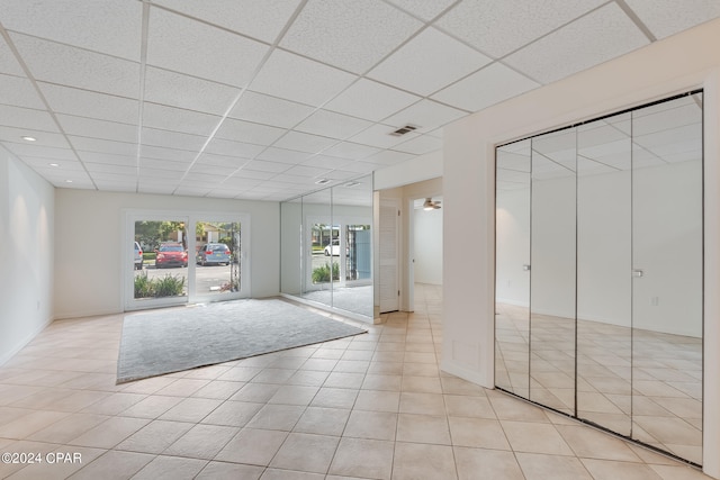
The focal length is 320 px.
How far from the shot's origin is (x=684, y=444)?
2141 mm

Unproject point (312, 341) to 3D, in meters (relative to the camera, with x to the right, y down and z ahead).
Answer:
(-0.69, 1.45, 4.59)

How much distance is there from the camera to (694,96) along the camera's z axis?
1.97 m

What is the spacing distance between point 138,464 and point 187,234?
6.28m

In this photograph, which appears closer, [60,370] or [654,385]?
[654,385]

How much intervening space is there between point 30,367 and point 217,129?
3.49 meters

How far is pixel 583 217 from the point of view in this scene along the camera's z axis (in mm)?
3115

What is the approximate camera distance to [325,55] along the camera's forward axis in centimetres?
202

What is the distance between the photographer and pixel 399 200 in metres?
6.54

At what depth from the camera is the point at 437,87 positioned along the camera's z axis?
247cm

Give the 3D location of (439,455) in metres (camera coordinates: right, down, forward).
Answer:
(0.52, 1.40, 2.08)

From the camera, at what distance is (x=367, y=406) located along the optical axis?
2.73 metres

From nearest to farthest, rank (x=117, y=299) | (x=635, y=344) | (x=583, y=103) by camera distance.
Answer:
(x=583, y=103) < (x=635, y=344) < (x=117, y=299)

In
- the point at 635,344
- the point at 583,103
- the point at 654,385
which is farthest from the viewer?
the point at 635,344

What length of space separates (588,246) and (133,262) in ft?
26.6

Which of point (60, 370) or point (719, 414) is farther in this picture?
point (60, 370)

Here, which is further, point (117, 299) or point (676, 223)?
point (117, 299)

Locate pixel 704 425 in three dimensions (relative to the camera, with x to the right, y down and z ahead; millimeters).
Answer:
(2022, 1089, 1877)

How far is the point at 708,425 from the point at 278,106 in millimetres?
3619

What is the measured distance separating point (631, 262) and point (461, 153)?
1.94 metres

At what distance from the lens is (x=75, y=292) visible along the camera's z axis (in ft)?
20.8

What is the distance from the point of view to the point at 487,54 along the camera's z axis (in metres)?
2.04

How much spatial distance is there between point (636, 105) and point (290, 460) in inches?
129
